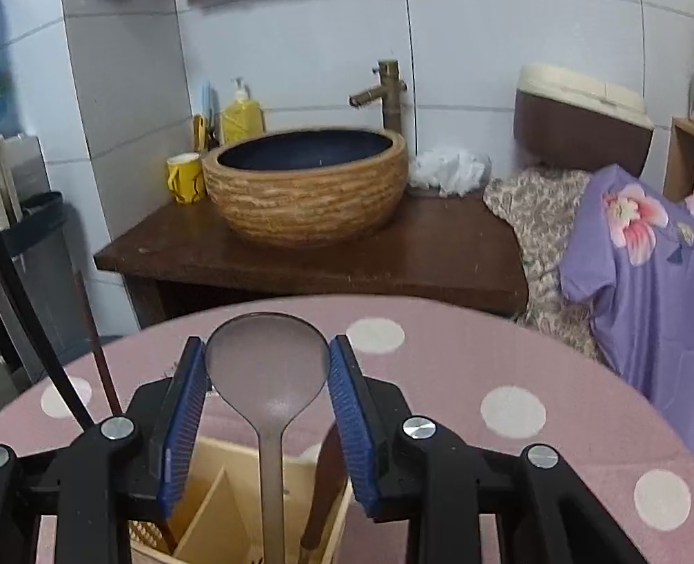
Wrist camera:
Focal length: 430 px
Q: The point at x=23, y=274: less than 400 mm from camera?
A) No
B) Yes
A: A)
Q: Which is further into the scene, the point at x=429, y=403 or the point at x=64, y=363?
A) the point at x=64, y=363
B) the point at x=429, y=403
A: A)
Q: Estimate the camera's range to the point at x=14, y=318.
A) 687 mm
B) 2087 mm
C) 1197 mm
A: A)
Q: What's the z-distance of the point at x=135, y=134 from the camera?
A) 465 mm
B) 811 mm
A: B)
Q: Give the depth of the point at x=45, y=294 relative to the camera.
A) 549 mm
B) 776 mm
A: B)
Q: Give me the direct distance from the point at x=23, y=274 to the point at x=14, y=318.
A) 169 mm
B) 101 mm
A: B)
